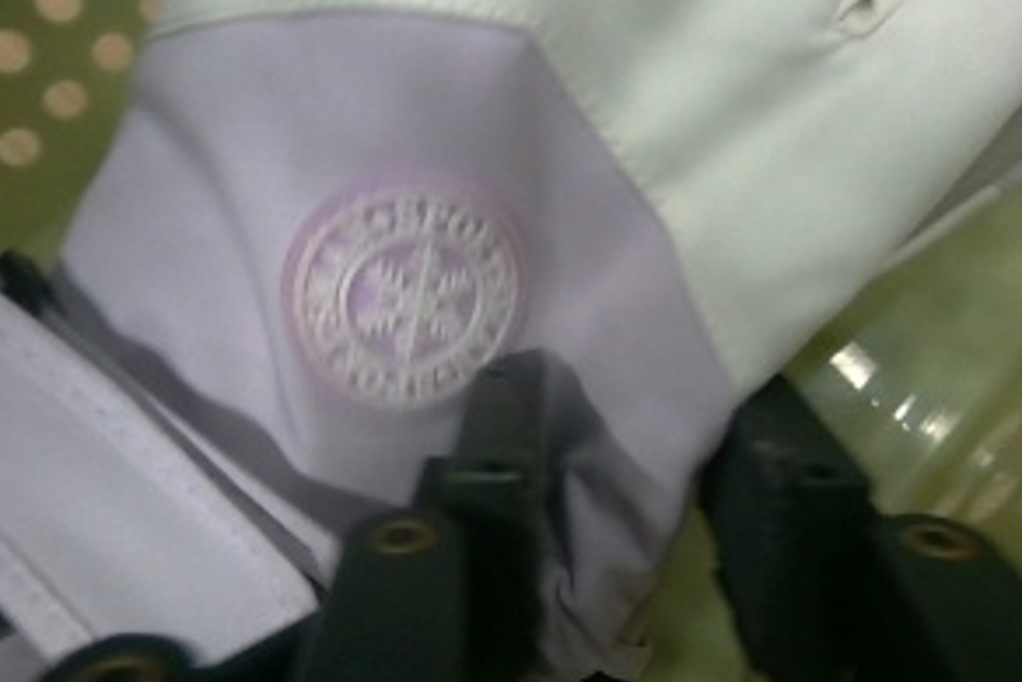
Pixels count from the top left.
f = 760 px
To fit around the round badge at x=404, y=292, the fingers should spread one inch.
